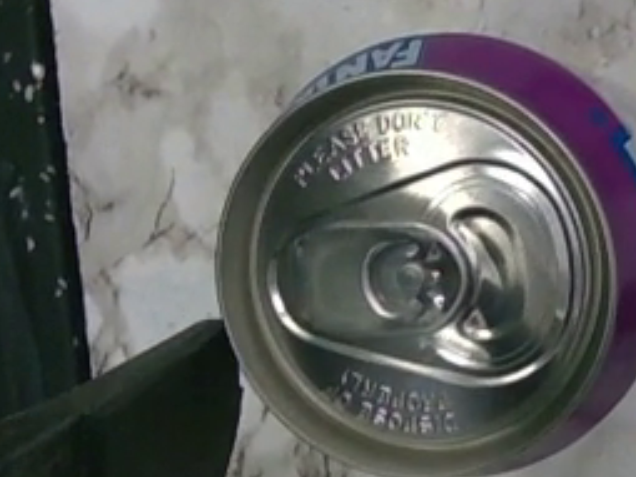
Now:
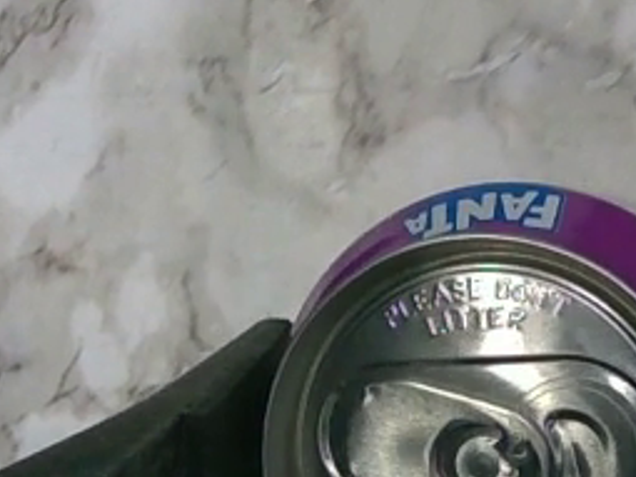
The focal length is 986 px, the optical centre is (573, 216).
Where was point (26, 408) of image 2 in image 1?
[123, 250]
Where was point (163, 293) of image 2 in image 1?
[256, 113]
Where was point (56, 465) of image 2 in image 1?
on the gripper
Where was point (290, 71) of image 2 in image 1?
out of view
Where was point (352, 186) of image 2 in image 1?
out of view
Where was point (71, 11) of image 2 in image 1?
out of view
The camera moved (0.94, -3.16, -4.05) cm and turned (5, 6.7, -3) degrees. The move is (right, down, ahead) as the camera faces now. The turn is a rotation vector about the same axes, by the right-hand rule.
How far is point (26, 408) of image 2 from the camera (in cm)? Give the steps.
Same point in image 1: (123, 250)
Lens distortion: too large to triangulate
Estimated depth ~ 27.9 cm
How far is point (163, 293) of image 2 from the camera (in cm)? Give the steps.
Same point in image 1: (256, 113)
Lens distortion: small
Without the rotation = (256, 113) rotated by (-5, -6.7, 3) degrees = (130, 177)
Shift in y = 177 - 293 = -116 px
Pixels from centre = 177 - 216 = -39 px
Depth = (focal length * move down - pixels from centre * move ahead) / shift = (986 * (-3.16) - (-39) * (-4.05)) / (-116) = (-3115.76 - 157.95) / (-116) = -3273.71 / (-116) = 28.2 cm
